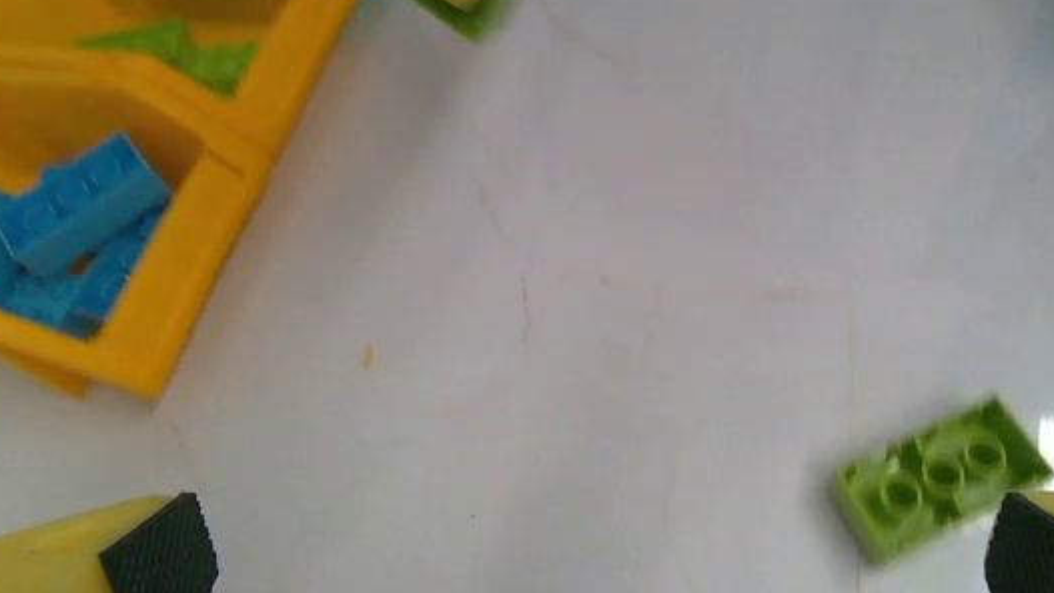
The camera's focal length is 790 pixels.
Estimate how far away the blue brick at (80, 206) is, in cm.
34.2
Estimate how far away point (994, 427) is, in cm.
26.6
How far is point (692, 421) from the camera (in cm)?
30.0
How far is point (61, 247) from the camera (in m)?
0.331
